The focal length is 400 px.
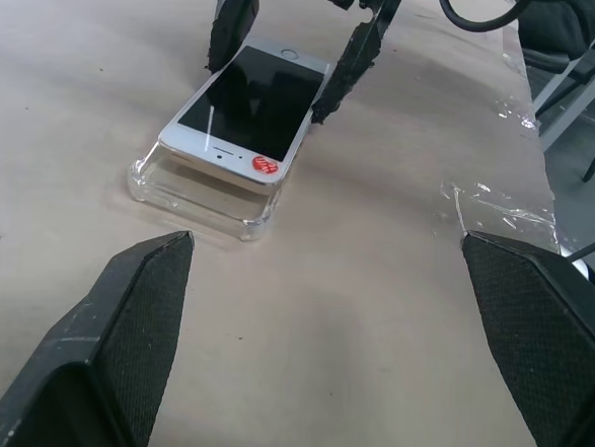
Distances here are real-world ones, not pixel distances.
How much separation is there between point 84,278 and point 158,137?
0.246ft

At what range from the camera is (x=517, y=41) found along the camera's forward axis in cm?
41.4

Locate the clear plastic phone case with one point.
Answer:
[197,190]

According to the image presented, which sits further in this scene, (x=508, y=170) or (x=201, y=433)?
(x=508, y=170)

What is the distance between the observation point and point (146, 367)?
0.071 meters

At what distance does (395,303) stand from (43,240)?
0.414 feet

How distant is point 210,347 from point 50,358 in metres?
0.072

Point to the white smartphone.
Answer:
(244, 113)

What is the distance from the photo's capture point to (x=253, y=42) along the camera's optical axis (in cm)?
23.7

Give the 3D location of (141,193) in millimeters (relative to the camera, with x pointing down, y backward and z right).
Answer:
(-12, -153, -60)

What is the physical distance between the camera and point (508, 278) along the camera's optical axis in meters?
0.081

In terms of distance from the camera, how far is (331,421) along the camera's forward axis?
11.8cm

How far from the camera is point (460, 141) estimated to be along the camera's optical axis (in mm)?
248

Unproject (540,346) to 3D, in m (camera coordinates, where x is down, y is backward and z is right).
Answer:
(0.022, -0.070, 0.043)

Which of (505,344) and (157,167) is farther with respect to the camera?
(157,167)

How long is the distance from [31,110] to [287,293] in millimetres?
134

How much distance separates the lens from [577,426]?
0.062m

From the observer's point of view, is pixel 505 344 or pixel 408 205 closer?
pixel 505 344

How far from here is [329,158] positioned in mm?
203
